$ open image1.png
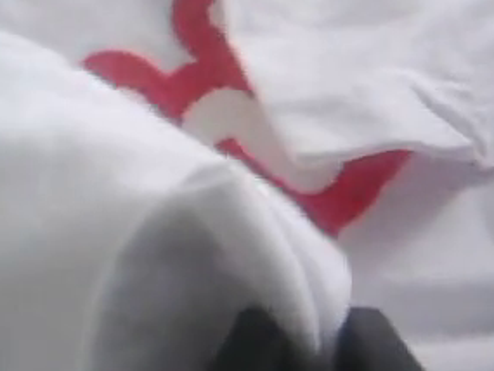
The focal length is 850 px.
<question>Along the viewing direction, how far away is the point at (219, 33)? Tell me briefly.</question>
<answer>Close to 9.7 in.</answer>
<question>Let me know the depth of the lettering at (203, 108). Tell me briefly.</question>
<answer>9.3 in.</answer>
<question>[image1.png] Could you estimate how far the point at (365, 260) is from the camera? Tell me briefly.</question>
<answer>9.0 in from the camera.</answer>
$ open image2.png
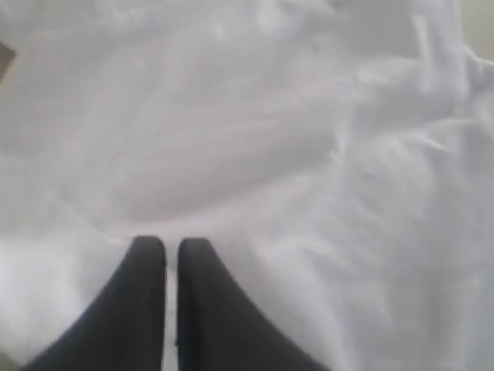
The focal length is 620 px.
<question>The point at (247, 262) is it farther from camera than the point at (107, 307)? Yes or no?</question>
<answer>Yes</answer>
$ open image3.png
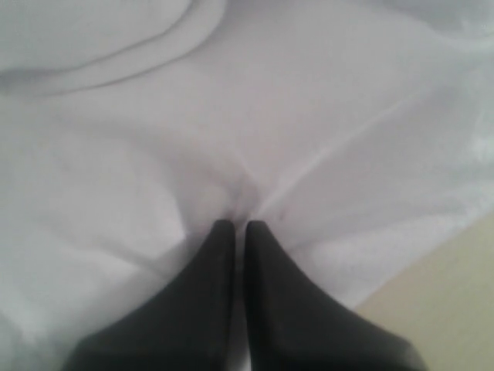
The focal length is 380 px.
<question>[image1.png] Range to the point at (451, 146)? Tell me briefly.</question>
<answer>8.5 in, roughly.</answer>
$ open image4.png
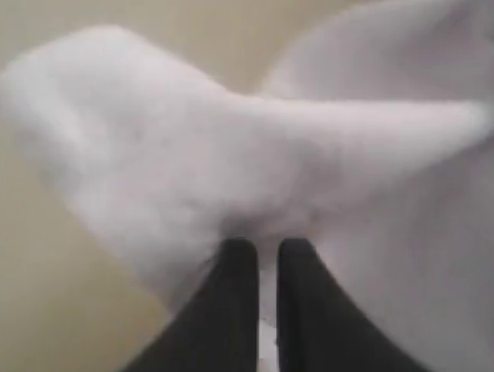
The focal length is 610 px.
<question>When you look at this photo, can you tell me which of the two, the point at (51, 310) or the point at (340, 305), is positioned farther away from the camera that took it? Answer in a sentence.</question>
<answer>The farther one is the point at (51, 310).</answer>
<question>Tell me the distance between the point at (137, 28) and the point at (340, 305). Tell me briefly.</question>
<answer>About 5.0 in, straight-line.</answer>
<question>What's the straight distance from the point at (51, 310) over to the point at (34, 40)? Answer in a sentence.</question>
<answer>It comes to 3.4 in.</answer>
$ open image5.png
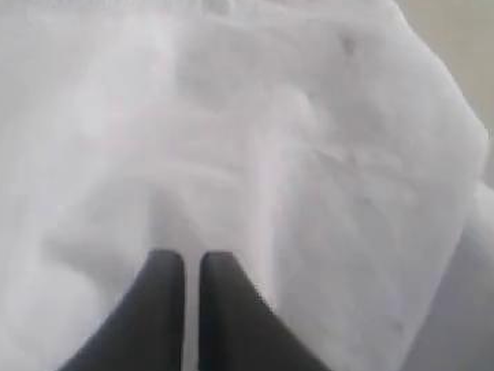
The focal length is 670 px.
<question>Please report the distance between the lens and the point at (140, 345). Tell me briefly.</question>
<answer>About 3.6 in.</answer>
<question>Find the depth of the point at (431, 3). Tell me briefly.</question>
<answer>About 10.7 in.</answer>
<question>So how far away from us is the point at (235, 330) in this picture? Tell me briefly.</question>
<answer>Somewhere near 3.7 in.</answer>
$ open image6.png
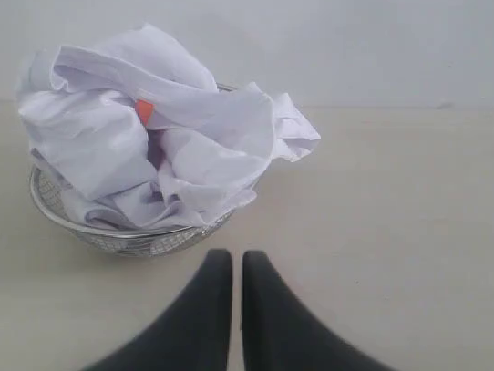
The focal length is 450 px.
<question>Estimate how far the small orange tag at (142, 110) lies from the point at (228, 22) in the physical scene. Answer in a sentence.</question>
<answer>I'd say 12.0 in.</answer>
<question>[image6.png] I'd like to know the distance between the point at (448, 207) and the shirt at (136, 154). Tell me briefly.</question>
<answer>Just about 13.0 in.</answer>
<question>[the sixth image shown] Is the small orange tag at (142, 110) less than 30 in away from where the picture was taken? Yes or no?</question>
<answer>Yes</answer>
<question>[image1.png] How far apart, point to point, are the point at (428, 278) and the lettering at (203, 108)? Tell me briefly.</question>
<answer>Straight line: 3.1 in.</answer>
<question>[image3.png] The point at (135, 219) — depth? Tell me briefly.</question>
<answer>Somewhere near 4.9 in.</answer>
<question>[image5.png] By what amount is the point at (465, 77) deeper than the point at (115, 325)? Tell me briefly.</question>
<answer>Approximately 6.8 in.</answer>
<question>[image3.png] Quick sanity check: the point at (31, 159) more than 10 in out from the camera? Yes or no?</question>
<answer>No</answer>
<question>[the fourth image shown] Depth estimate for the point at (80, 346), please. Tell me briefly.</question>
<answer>About 7.1 in from the camera.</answer>
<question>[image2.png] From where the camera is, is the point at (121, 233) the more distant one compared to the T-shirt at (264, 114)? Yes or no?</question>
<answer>No</answer>
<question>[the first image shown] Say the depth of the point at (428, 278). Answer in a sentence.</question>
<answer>That's 9.0 in.</answer>
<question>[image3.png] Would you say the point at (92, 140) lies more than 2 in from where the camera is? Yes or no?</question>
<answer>Yes</answer>
